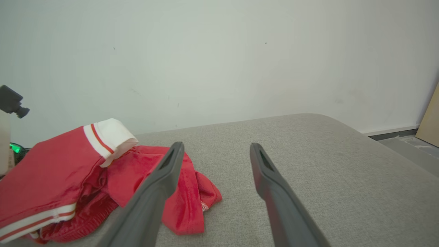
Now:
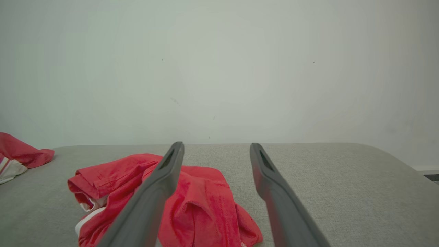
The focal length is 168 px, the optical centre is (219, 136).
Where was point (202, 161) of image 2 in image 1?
[166, 144]
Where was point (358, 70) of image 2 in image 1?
[305, 48]
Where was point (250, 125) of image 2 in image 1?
[215, 109]
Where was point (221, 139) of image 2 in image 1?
[188, 126]
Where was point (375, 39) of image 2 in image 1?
[317, 17]
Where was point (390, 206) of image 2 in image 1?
[329, 157]
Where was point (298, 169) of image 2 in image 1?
[255, 139]
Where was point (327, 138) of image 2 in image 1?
[285, 114]
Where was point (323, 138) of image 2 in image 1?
[282, 114]
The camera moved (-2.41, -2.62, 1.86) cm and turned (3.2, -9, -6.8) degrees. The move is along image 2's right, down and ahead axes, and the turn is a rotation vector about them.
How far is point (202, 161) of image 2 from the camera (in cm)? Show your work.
Same point in image 1: (166, 144)
Lens distortion: small
With the camera's turn undone = (166, 144) rotated by (-3.2, 9, 6.8) degrees = (193, 148)
Shift in y = 148 - 161 = -13 px
Pixels from centre = 148 - 136 = 12 px
Depth = (focal length × move down - pixels from centre × move ahead) / shift = (168 × (-2.62) - 12 × 1.86) / (-13) = (-440.16 - 22.32) / (-13) = -462.48 / (-13) = 35.6 cm
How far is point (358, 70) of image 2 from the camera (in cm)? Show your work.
Same point in image 1: (305, 48)
Lens distortion: small
With the camera's turn undone = (305, 48) rotated by (-3.2, 9, 6.8) degrees = (349, 64)
Shift in x = 349 - 358 = -9 px, too small to triangulate
Depth ≈ 57.1 cm
